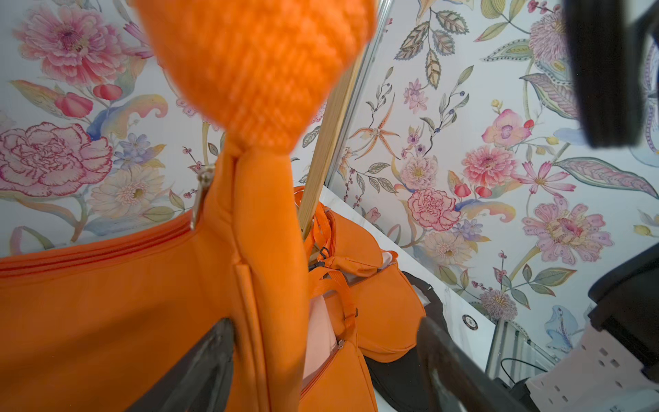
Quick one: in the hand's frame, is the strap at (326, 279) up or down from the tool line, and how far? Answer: Down by 25.8 centimeters.
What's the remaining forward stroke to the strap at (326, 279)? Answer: Roughly 29.0 centimeters.
